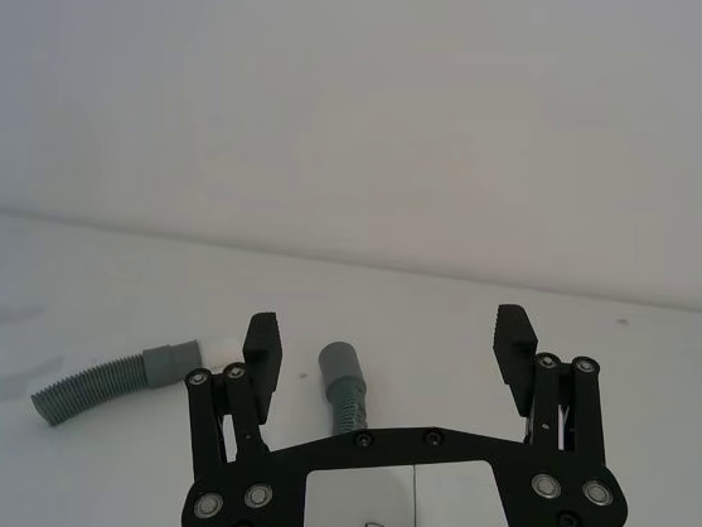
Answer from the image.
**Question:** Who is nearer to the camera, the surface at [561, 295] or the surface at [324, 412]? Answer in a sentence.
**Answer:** The surface at [324, 412] is the nearer one.

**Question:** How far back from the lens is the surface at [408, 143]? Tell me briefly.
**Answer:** 38.7 cm.

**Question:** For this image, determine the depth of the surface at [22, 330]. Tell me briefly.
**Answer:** Close to 37.3 cm.

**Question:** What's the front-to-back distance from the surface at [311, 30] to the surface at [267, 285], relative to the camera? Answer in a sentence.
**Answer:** I'd say 7.1 cm.

